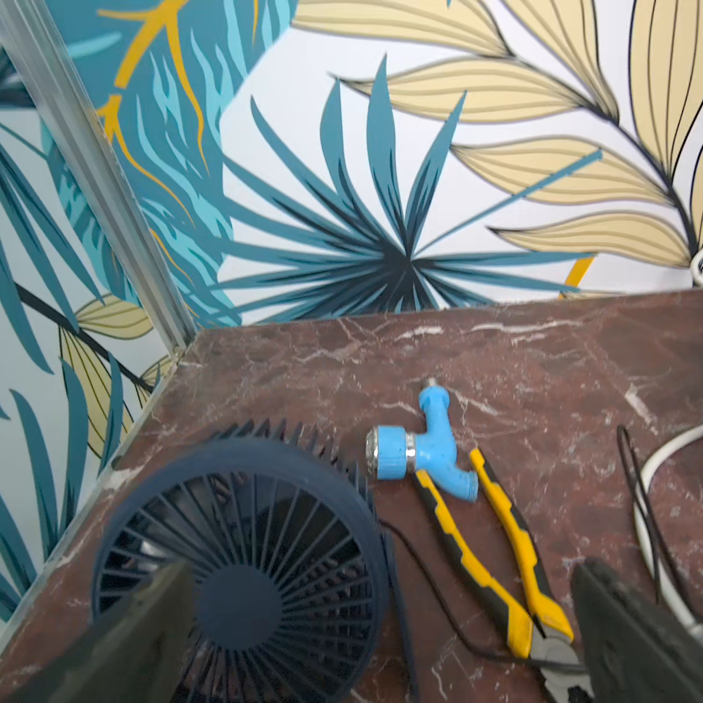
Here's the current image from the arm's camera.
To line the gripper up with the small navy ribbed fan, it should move 58 mm to the left and 72 mm down.
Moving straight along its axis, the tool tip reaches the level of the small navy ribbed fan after 49 mm.
